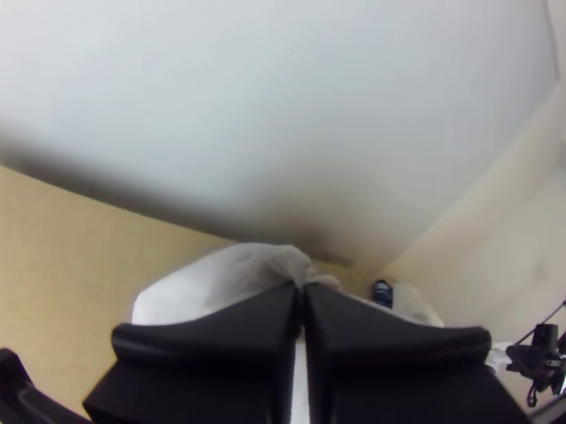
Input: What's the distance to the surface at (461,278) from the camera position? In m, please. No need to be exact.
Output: 1.65 m
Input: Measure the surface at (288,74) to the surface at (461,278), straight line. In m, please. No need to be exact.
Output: 1.91 m
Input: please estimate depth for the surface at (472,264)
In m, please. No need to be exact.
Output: 1.61 m
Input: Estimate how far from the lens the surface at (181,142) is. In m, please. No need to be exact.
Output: 0.53 m
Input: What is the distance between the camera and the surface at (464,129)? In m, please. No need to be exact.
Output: 0.72 m
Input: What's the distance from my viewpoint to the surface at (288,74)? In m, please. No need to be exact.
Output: 0.50 m
